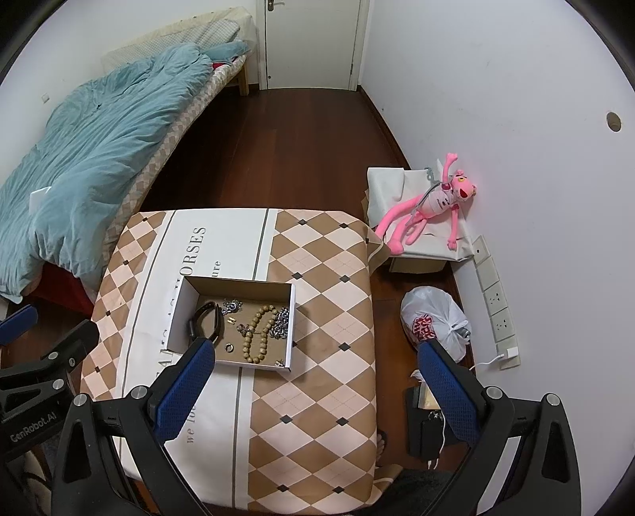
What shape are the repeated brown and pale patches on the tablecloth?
They are diamond-shaped.
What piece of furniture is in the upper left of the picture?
A bed.
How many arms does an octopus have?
An octopus has eight arms.
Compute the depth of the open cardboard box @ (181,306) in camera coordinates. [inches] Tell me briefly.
Measured from the camera, the open cardboard box @ (181,306) is 13.1 inches away.
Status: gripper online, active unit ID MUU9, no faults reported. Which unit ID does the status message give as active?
The active unit ID is MUU9.
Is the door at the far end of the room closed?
Yes, it's closed.
